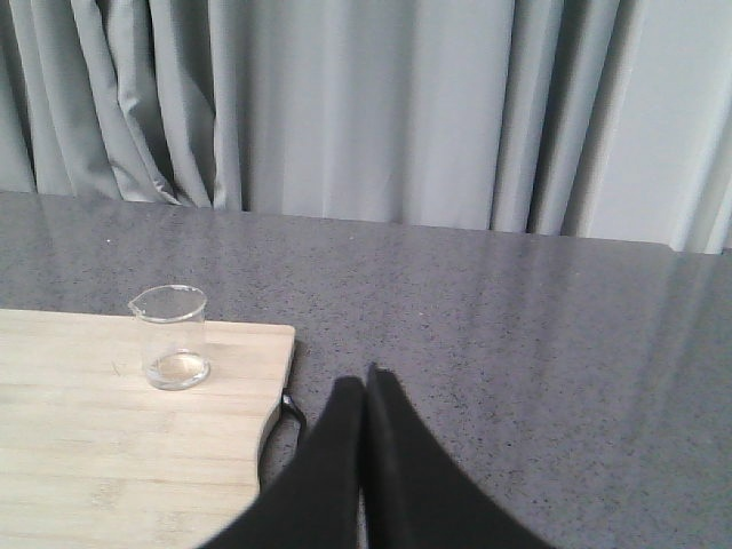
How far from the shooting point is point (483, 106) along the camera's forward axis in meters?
0.705

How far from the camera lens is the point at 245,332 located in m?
0.471

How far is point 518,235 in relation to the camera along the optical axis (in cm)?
76.4

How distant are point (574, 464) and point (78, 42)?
2.374ft

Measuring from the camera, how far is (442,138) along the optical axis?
73.6 centimetres

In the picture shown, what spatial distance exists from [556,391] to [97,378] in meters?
0.351

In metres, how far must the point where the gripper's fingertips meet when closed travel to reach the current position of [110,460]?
0.284

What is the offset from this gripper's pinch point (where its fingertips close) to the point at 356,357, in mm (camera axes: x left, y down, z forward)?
(13, 50, 364)

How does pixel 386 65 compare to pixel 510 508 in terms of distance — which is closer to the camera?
pixel 510 508

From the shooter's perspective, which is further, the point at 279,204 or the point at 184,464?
the point at 279,204

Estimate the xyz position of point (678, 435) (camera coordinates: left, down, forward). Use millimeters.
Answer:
(-229, 128, 419)

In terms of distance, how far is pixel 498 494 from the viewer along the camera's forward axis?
1.168ft

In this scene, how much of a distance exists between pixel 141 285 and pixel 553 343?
0.408 m

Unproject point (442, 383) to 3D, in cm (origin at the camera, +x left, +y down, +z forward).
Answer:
(-5.8, 9.9, 45.6)

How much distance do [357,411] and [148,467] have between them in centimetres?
28.9

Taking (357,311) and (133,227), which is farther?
(133,227)

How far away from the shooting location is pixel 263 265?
630 millimetres

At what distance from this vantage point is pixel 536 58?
0.680 m

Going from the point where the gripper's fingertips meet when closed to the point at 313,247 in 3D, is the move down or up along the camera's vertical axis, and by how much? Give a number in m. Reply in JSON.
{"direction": "up", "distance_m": 0.049}

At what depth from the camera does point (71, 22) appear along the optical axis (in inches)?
27.21

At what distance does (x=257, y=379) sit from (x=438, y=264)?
0.307 meters

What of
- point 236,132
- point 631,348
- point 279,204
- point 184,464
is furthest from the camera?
point 279,204

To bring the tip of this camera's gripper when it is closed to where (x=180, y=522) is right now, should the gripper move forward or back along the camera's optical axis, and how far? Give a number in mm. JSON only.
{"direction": "forward", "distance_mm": 185}

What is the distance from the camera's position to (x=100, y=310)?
1.716 feet

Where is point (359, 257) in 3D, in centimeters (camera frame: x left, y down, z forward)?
(1.2, -0.5, 66.6)

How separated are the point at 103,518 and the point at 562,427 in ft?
1.008

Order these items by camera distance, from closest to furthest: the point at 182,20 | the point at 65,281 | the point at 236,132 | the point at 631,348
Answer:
the point at 631,348, the point at 65,281, the point at 182,20, the point at 236,132
